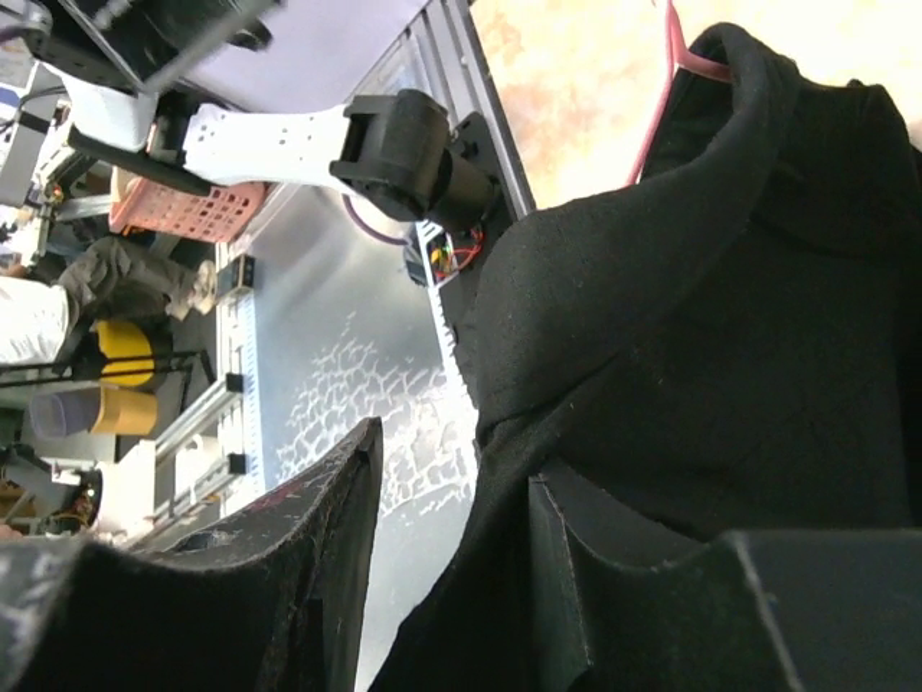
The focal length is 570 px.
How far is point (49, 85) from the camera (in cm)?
61.7
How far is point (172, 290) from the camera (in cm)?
304.5
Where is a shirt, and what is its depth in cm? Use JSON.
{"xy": [33, 309], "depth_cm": 241.0}
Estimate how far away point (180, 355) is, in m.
3.217
